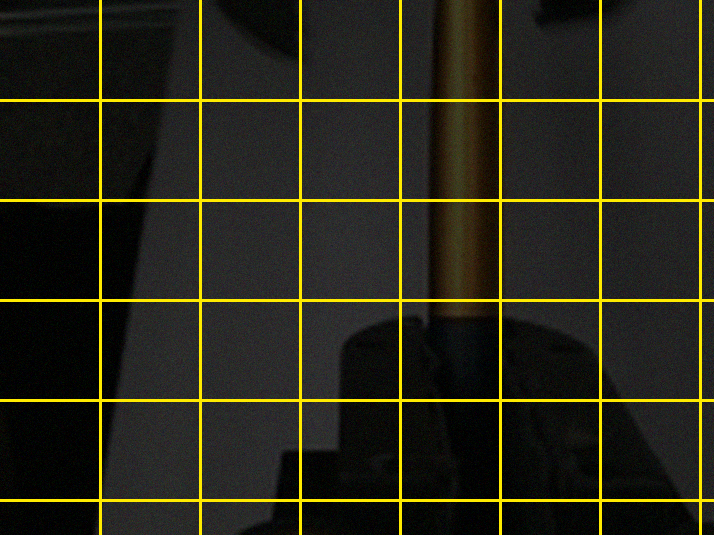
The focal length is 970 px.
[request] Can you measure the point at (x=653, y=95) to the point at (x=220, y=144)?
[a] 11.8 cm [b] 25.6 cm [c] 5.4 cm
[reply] a
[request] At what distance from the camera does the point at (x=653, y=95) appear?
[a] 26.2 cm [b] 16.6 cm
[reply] a
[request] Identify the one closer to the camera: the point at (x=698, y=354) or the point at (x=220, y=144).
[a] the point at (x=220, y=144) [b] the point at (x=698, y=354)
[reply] b
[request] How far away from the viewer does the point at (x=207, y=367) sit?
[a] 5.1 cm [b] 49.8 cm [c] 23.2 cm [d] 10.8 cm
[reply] c
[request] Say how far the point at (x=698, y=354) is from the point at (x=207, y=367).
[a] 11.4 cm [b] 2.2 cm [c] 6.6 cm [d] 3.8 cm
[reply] a
